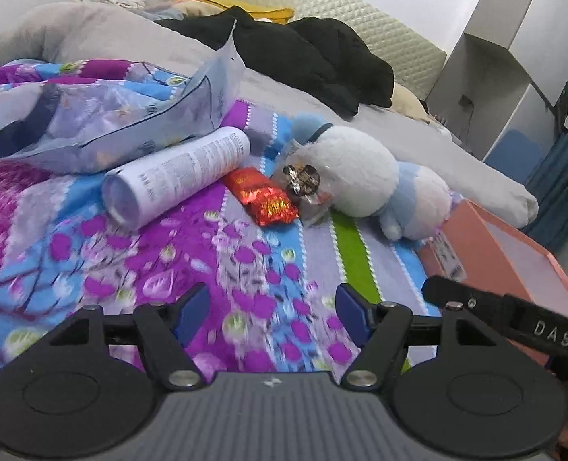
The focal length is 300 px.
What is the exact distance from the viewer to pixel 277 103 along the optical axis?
484 mm

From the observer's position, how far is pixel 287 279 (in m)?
0.290

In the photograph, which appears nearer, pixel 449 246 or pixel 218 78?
pixel 218 78

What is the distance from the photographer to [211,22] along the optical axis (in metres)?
0.537

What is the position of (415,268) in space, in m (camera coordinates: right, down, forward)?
(0.181, 0.053, 0.387)

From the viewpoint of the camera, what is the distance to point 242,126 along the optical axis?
39.3 centimetres

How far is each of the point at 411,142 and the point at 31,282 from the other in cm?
80.8

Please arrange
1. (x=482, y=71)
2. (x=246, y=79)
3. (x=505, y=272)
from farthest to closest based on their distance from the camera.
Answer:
(x=482, y=71) > (x=246, y=79) > (x=505, y=272)

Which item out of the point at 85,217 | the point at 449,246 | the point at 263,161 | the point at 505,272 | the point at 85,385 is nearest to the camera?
the point at 85,385

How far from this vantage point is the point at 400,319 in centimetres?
9.3

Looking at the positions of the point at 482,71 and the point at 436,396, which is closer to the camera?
the point at 436,396

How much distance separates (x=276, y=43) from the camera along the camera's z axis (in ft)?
1.878

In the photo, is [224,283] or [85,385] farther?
[224,283]

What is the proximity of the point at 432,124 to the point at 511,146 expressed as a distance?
0.934 metres

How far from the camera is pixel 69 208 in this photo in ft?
0.688

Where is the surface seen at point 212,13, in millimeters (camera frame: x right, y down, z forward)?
(-227, -699, 769)

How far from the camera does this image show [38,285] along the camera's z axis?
0.487ft

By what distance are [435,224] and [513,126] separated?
1910mm

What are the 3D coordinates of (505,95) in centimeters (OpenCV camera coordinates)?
(157.2, -92.0, 152.8)

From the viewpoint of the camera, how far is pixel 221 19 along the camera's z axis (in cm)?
54.5

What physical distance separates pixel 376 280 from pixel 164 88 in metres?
0.387

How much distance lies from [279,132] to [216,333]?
0.321m

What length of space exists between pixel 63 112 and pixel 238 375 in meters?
0.317
